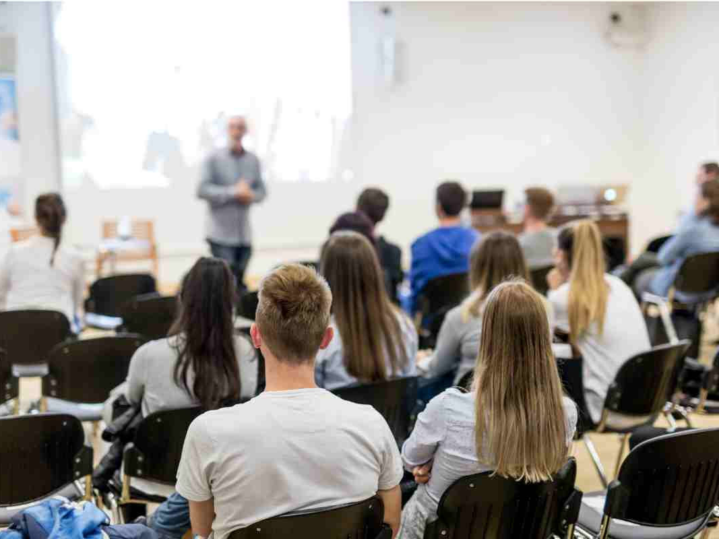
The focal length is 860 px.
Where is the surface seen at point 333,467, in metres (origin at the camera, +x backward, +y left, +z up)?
(-1.85, 0.05, -0.42)

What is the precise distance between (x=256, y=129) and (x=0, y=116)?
8.00 ft

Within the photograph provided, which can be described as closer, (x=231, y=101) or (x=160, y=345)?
(x=160, y=345)

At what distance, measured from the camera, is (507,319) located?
6.90 feet

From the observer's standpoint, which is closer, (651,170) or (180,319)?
(180,319)

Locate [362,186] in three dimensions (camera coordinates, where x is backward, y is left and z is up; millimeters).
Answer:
(-9367, -30, 899)

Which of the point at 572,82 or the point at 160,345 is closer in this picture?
the point at 160,345

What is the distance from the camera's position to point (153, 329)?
448 cm

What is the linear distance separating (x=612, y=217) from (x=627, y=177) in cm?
237

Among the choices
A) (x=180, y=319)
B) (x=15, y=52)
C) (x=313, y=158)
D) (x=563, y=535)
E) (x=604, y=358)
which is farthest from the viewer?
(x=313, y=158)

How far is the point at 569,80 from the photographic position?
33.2 ft

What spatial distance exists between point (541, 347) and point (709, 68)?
8.17 meters

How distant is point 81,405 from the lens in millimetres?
3730

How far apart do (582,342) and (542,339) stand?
1.48 m

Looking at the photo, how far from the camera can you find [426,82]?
9508mm

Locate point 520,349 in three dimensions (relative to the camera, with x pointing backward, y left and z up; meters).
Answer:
(-2.11, -0.40, -0.20)

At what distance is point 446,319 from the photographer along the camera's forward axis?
336cm

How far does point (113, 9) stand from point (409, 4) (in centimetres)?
313

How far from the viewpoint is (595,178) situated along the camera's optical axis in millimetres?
10447

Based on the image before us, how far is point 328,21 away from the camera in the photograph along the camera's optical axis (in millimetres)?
8855

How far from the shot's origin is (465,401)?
2138 millimetres

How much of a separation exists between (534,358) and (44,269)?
131 inches

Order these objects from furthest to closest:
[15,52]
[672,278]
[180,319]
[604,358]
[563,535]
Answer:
[15,52]
[672,278]
[604,358]
[180,319]
[563,535]
